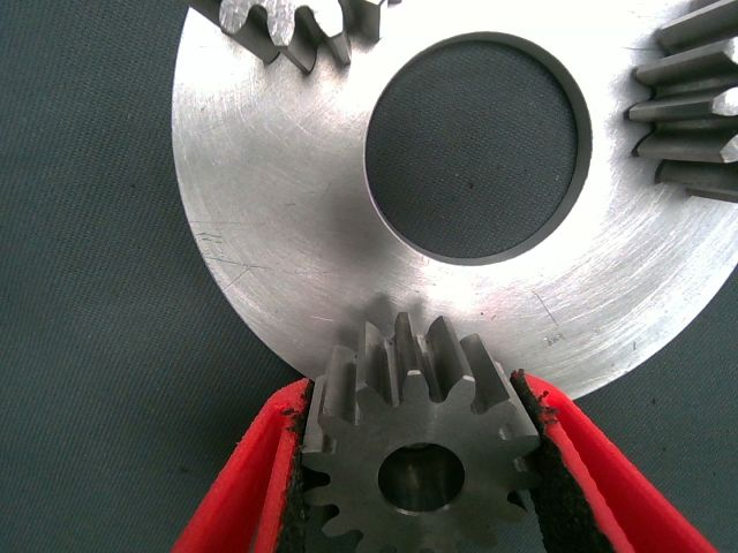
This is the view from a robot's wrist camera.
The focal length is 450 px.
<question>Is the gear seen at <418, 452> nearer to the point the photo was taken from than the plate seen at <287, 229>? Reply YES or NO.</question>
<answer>YES</answer>
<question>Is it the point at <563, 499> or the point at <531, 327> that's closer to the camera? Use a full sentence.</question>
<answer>Comparing how far the point at <563, 499> and the point at <531, 327> are from the camera, the nearer is the point at <563, 499>.</answer>
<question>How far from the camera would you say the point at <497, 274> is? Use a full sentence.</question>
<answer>The point at <497, 274> lies at roughly 108 mm from the camera.</answer>
